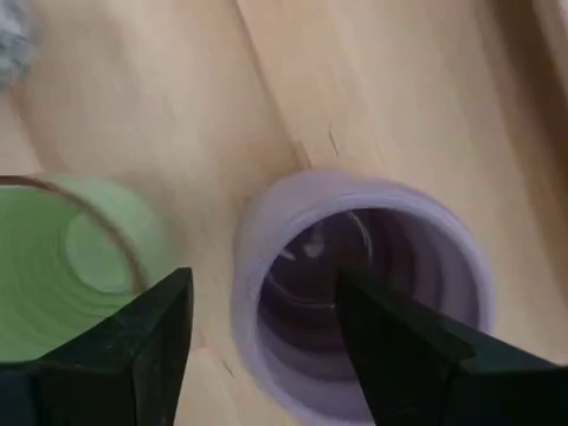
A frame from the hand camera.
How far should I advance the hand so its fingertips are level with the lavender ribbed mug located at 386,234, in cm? The lavender ribbed mug located at 386,234 lies ahead of the gripper tips, along the gripper axis, by 7.4 cm.
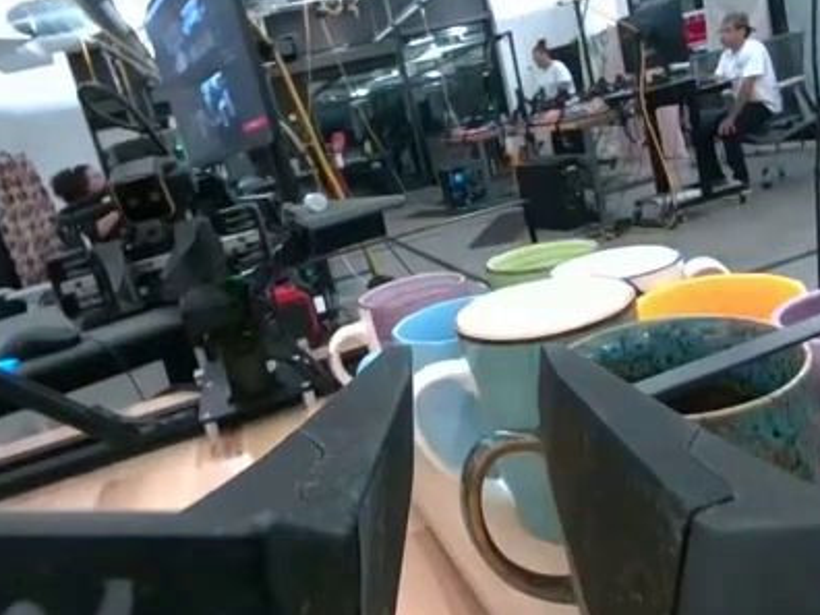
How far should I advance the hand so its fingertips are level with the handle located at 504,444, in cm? The handle located at 504,444 lies ahead of the gripper tips, along the gripper axis, by 11.7 cm.
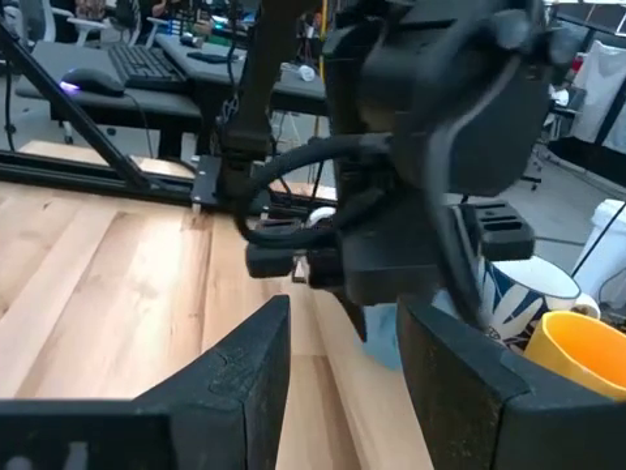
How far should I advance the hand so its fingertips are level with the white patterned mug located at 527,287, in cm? The white patterned mug located at 527,287 lies ahead of the gripper tips, along the gripper axis, by 22.4 cm.
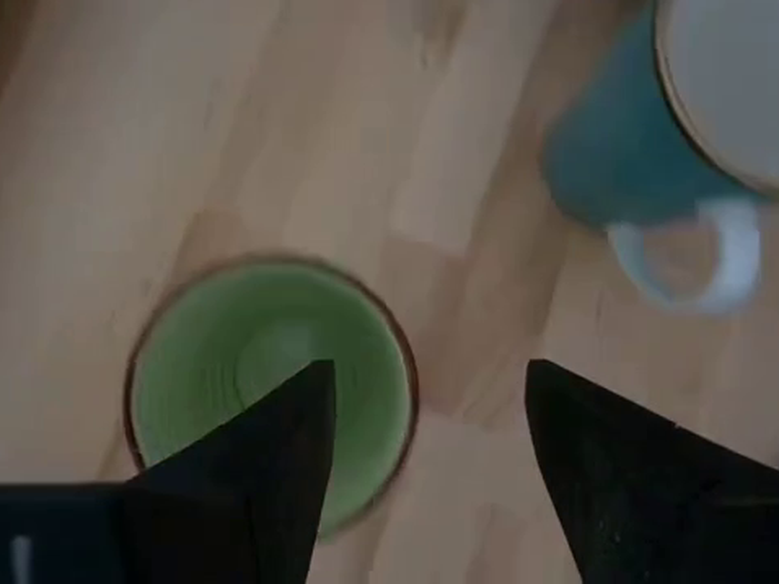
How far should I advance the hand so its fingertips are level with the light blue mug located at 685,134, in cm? The light blue mug located at 685,134 lies ahead of the gripper tips, along the gripper axis, by 7.3 cm.
